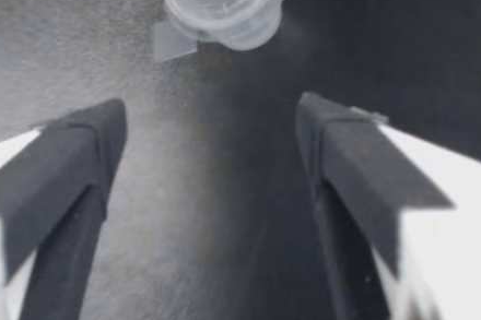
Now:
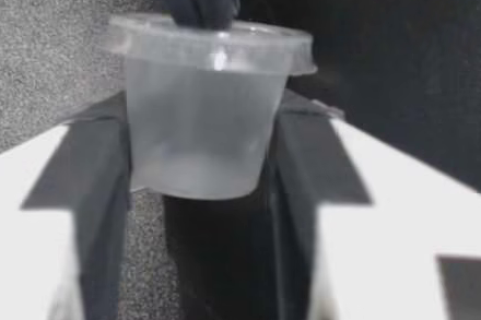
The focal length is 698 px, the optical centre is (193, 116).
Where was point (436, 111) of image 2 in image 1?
[365, 11]
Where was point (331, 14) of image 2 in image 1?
out of view
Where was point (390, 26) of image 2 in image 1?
out of view
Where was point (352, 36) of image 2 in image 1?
out of view
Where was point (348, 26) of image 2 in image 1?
out of view
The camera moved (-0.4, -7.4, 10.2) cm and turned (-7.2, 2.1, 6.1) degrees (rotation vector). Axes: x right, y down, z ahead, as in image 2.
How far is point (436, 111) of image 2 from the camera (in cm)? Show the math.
Match in image 1: (365, 11)
Lens distortion: small
Without the rotation = (365, 11) rotated by (7.2, -2.1, -6.1) degrees = (326, -96)
Parallax in y = -96 - 111 = -207 px
Pixels from centre = -96 - 116 = -212 px
Depth = (focal length · move down - pixels from centre · move ahead) / parallax = (698 · (-7.4) - (-212) · 10.2) / (-207) = (-5165.2 - (-2162.4)) / (-207) = -3002.8 / (-207) = 14.5 cm
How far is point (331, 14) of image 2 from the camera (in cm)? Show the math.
Match in image 1: out of view, so can't triangulate
Estimated depth ≈ 15.5 cm
